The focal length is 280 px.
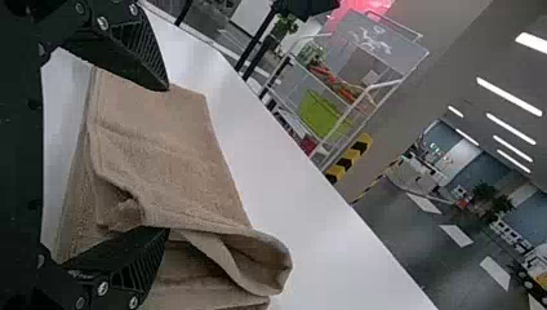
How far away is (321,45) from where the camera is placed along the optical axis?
2215 mm

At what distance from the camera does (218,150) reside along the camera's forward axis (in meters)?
0.393

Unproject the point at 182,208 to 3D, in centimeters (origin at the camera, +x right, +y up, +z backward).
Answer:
(-8.6, -5.0, -25.4)

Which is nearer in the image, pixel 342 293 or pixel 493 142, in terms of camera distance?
pixel 342 293

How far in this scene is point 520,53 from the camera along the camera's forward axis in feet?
12.338

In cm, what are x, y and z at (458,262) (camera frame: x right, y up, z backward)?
(288.2, -173.7, -442.3)

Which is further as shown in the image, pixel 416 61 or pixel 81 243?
pixel 416 61

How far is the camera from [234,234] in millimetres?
249

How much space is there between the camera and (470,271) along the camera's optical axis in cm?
443.5

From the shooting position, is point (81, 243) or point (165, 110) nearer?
point (81, 243)

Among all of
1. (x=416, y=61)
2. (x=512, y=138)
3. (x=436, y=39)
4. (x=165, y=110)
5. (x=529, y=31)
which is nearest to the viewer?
(x=165, y=110)

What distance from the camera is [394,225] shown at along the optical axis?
3862mm

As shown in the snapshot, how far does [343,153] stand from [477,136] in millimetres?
7607

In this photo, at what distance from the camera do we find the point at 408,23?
87.75 inches

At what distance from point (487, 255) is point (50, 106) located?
329.27 inches

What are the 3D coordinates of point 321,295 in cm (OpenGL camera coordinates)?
(5.2, -16.7, -33.0)

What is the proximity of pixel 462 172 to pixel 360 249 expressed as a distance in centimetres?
982.4

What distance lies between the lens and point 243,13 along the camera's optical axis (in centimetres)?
1061.6

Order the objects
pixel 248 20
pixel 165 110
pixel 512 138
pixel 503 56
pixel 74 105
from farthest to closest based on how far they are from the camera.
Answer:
1. pixel 248 20
2. pixel 512 138
3. pixel 503 56
4. pixel 165 110
5. pixel 74 105

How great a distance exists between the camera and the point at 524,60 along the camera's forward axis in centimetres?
384.1

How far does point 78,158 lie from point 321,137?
63.51 inches

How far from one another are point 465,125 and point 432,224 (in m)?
4.104

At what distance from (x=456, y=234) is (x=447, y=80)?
516.2 cm
